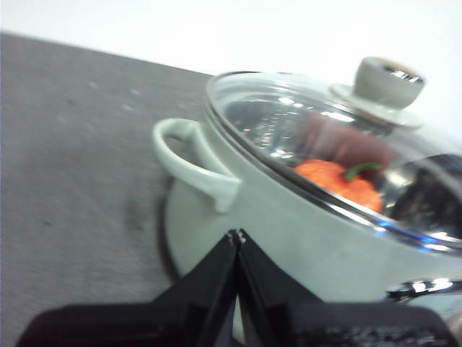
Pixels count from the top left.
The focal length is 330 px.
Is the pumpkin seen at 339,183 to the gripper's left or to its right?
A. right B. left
A
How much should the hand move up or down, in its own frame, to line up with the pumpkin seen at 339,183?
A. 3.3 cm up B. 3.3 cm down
B
